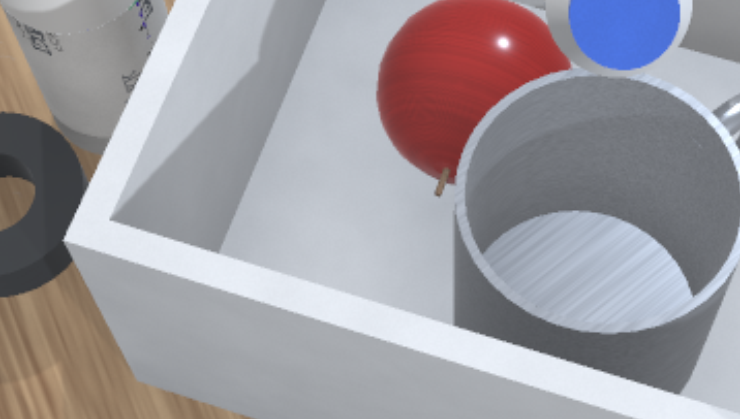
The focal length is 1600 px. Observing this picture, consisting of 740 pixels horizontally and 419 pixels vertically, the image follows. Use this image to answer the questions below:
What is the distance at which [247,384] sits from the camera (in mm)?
525

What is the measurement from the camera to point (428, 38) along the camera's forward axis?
0.542 m

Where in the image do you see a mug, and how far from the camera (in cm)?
(606, 219), 57.8 cm

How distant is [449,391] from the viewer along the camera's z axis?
46.0 cm

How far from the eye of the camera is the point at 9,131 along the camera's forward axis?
591mm

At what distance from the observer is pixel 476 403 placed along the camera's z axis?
462 millimetres

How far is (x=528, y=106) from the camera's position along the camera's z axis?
1.638ft

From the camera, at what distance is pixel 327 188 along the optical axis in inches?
23.33
